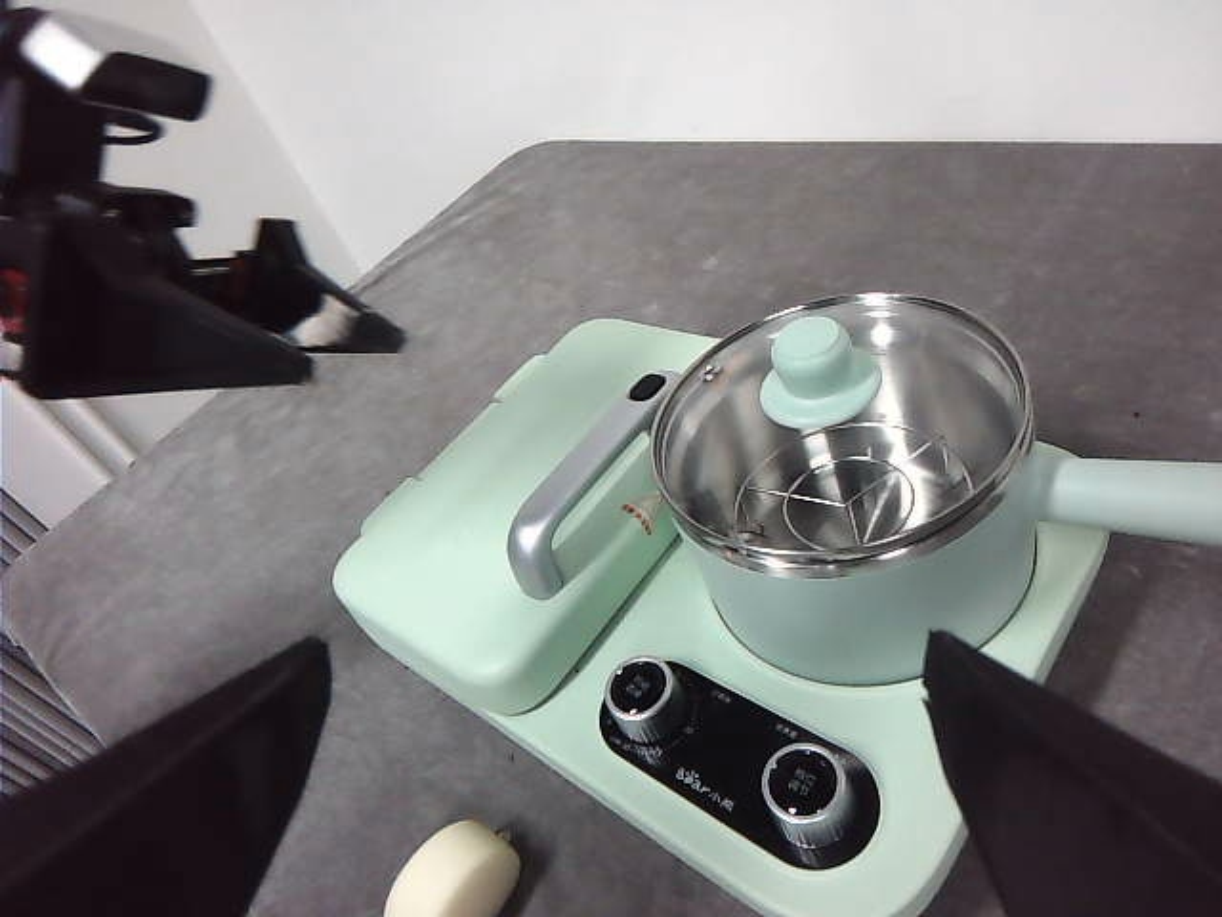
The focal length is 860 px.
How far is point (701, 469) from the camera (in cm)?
39.3
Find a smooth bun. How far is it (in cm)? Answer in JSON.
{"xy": [455, 874], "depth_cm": 39.1}
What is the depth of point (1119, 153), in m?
0.658
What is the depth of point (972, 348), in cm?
36.6
